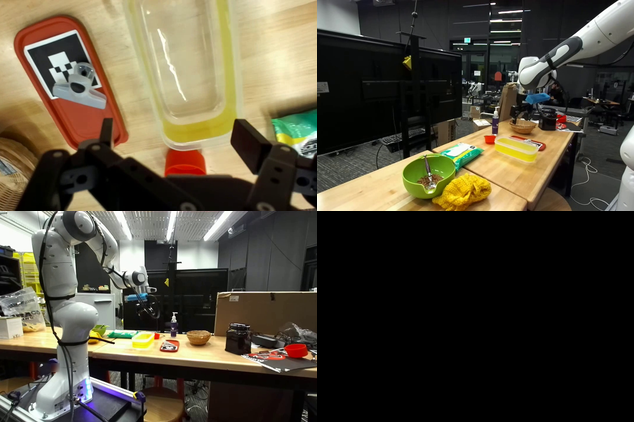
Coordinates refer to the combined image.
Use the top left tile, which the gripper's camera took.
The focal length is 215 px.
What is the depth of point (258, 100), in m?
0.34
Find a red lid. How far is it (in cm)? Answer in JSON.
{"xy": [83, 123], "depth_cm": 39.3}
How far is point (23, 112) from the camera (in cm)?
39.5
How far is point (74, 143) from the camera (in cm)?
41.2
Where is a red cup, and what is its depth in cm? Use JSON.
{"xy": [184, 163], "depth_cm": 35.7}
